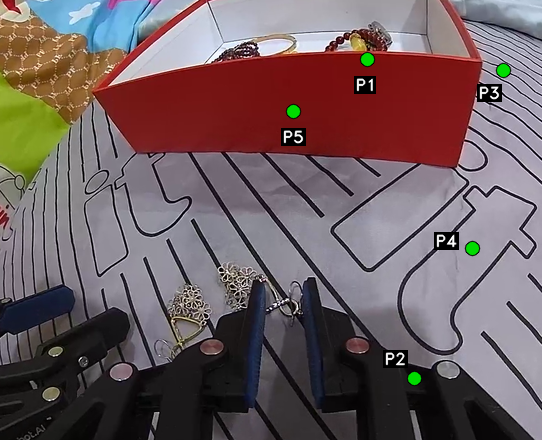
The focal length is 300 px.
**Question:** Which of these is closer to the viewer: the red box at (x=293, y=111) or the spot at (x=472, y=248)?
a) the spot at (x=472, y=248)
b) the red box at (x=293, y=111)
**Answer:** a

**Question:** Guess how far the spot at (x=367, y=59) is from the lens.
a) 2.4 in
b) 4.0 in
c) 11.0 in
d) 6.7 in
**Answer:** b

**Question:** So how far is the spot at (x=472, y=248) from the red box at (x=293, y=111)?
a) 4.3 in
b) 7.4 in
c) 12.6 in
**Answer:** a

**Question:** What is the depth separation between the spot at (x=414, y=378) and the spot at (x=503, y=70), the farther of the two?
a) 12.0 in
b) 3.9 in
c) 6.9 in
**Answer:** b

